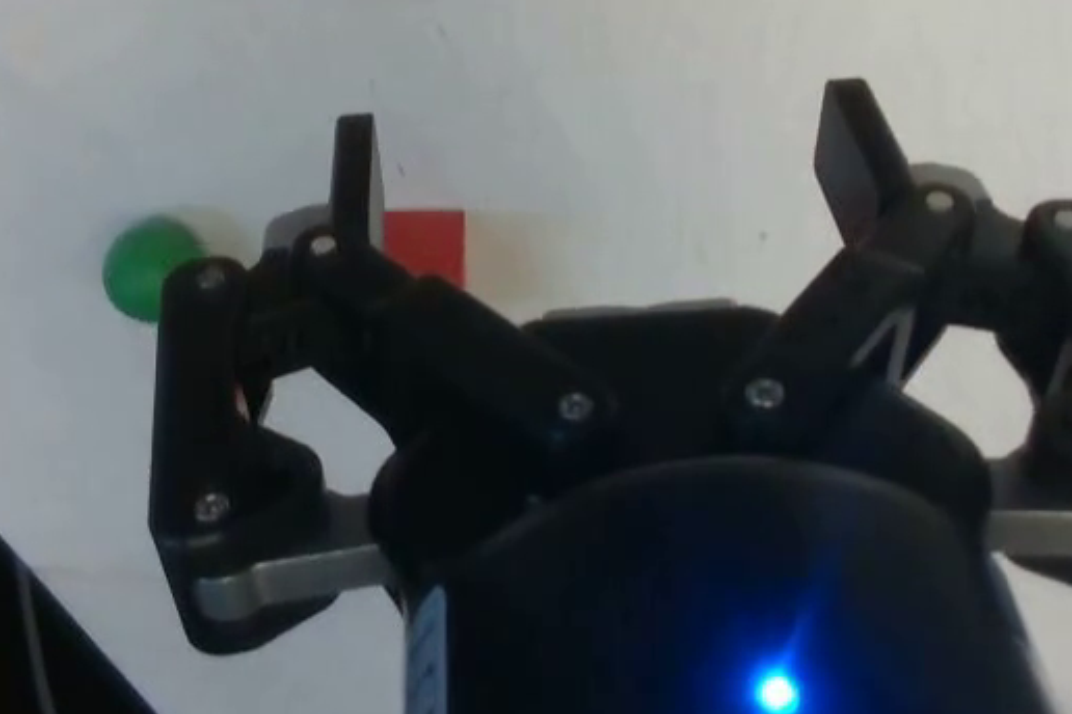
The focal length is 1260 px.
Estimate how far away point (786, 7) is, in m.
0.47
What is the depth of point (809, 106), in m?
0.49
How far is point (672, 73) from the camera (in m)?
0.48
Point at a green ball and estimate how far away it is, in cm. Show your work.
Position in the image: (154, 245)
Endpoints: (117, 306), (177, 222)
Apparent size = sqrt((177 - 117)**2 + (306 - 222)**2) = 103 px
Physical size ~ 4.4 cm
Distance from the camera = focal length * physical size / apparent size = 1260 * 4.4 / 103 = 53.8 cm
